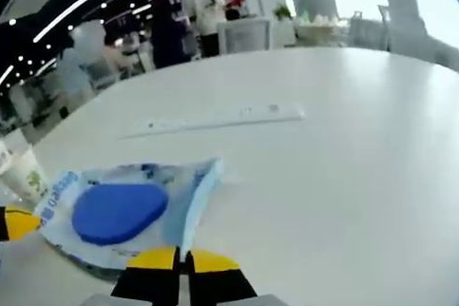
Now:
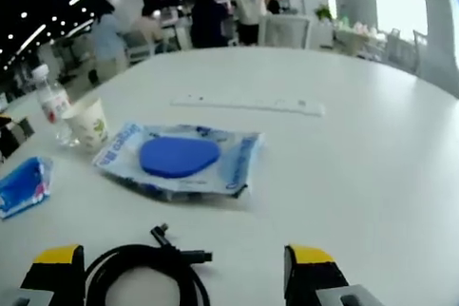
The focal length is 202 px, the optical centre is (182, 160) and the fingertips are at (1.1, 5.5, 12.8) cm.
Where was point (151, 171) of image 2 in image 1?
[83, 236]
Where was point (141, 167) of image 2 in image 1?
[74, 230]
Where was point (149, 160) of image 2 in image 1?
[81, 221]
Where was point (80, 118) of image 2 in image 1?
[13, 172]
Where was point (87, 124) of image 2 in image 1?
[21, 179]
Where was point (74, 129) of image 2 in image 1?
[10, 185]
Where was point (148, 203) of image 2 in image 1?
[83, 278]
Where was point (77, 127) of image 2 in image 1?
[12, 183]
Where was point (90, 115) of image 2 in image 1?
[23, 168]
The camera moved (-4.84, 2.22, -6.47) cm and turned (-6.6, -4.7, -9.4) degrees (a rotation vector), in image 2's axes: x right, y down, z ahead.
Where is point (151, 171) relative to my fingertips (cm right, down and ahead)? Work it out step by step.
Same point in image 1: (83, 236)
Lens distortion: too large to triangulate
Depth by eye ≈ 23.8 cm
Right of the camera = (x - centre x) * depth / focal length = (151 - 182) * 23.8 / 202 = -3.7 cm
Down from the camera = (y - centre y) * depth / focal length = (171 - 160) * 23.8 / 202 = 1.3 cm
From the fingertips = (right, down, depth) - fingertips = (-3.7, 1.3, 23.8) - (1.1, 5.5, 12.8) = (-4.8, -4.2, 11.0) cm
Would closing now pinch that exact spot? no
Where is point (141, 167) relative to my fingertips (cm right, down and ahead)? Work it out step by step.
Same point in image 1: (74, 230)
Lens distortion: too large to triangulate
Depth by eye ≈ 25.1 cm
Right of the camera = (x - centre x) * depth / focal length = (141 - 182) * 25.1 / 202 = -5.1 cm
Down from the camera = (y - centre y) * depth / focal length = (167 - 160) * 25.1 / 202 = 0.9 cm
From the fingertips = (right, down, depth) - fingertips = (-5.1, 0.9, 25.1) - (1.1, 5.5, 12.8) = (-6.2, -4.6, 12.3) cm
Would closing now pinch that exact spot? no
